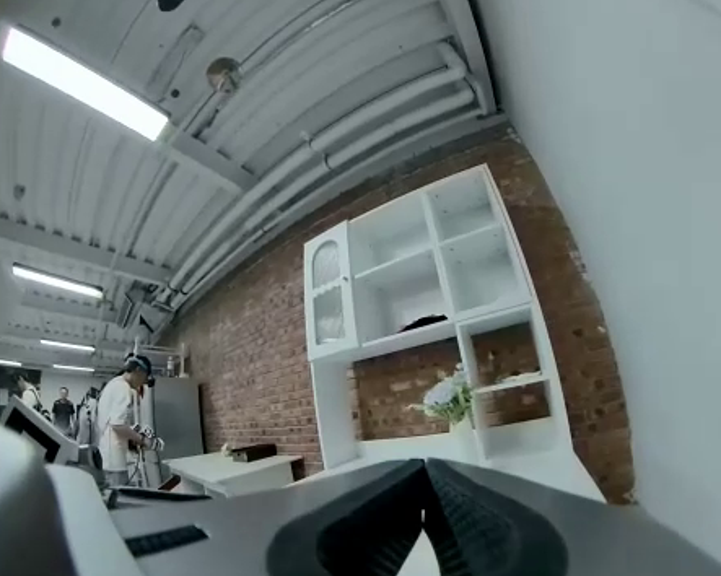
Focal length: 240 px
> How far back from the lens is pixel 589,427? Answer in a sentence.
The photo places pixel 589,427 at a depth of 58.7 cm.
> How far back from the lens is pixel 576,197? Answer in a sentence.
The photo places pixel 576,197 at a depth of 73.5 cm.
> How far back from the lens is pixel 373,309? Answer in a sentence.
The photo places pixel 373,309 at a depth of 119.5 cm.
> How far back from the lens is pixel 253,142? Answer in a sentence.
The photo places pixel 253,142 at a depth of 181.4 cm.
